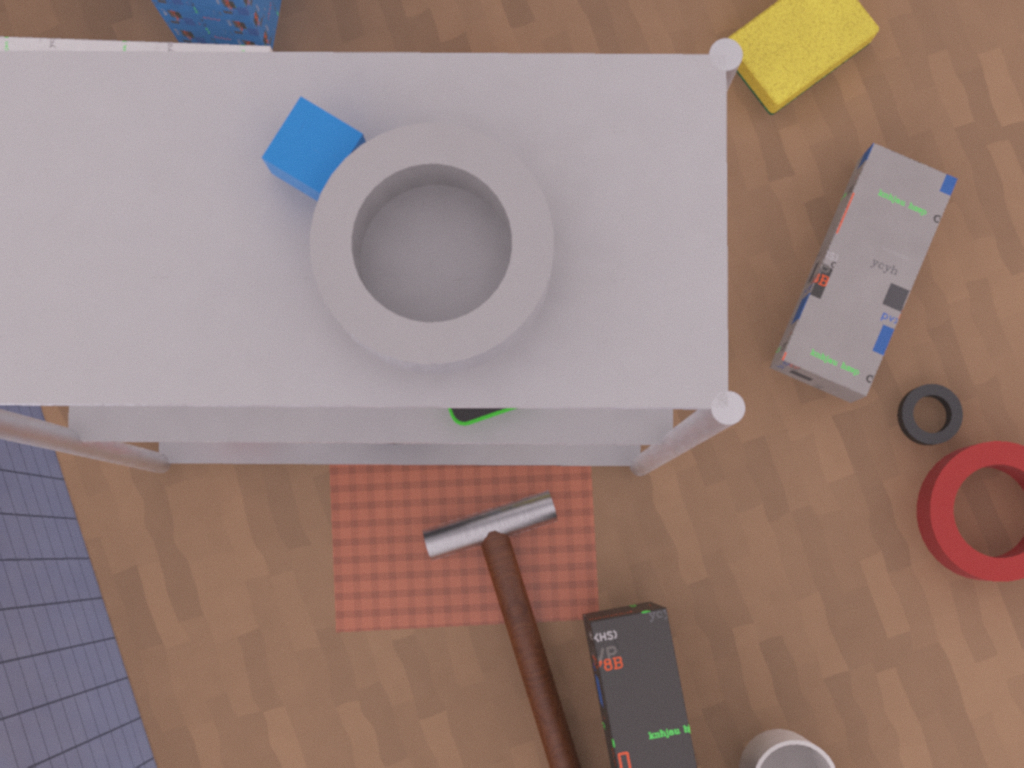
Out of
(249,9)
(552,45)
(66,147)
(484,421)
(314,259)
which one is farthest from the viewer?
(552,45)

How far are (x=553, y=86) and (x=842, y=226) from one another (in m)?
0.587

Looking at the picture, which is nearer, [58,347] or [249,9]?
[58,347]

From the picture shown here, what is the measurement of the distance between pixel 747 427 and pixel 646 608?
208 mm

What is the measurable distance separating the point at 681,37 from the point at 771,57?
87 millimetres

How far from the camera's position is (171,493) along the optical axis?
144.2cm

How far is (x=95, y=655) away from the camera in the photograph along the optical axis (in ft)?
6.696

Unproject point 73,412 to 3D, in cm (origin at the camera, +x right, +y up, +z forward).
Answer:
(-29.2, -1.9, 114.4)

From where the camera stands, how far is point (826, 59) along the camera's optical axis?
143.7cm

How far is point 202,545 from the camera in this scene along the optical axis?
143.8 cm

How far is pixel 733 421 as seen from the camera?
849 mm

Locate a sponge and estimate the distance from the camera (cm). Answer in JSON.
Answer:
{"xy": [799, 46], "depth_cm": 143.8}

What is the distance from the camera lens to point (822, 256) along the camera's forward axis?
141.4 cm

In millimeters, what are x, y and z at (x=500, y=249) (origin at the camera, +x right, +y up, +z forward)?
(-6, 67, 857)

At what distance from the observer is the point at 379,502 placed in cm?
144.0

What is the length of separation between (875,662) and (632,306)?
679 millimetres

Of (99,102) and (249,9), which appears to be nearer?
(99,102)

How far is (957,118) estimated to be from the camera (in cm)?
147.2
